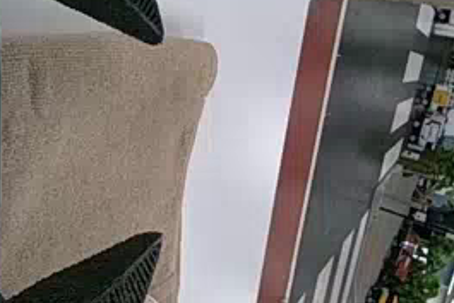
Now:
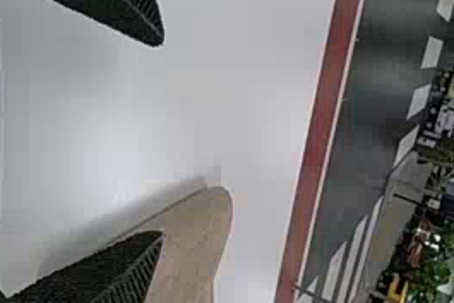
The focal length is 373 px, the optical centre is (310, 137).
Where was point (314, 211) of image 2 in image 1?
[300, 226]
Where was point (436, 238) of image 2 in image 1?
[423, 251]
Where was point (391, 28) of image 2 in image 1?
[372, 43]
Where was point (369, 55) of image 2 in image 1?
[350, 69]
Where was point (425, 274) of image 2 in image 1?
[414, 288]
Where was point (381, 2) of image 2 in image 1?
[361, 18]
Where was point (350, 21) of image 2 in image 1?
[331, 37]
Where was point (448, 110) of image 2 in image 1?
[430, 123]
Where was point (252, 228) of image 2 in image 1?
[229, 241]
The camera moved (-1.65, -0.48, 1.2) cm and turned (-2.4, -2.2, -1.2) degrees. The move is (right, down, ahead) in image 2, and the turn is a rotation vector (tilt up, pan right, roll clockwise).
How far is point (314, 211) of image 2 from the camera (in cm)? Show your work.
Same point in image 1: (300, 226)
Lens distortion: small
Without the rotation = (300, 226) rotated by (2.4, 2.2, 1.2) degrees = (313, 210)
Disparity in x = 313 - 314 = -1 px, too small to triangulate
Depth by eye ≈ 353.7 cm
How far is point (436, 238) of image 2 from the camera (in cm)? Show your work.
Same point in image 1: (423, 251)
Lens distortion: small
Without the rotation = (423, 251) rotated by (2.4, 2.2, 1.2) degrees = (435, 238)
Disparity in x = 435 - 436 = -1 px, too small to triangulate
Depth by eye ≈ 1206.9 cm
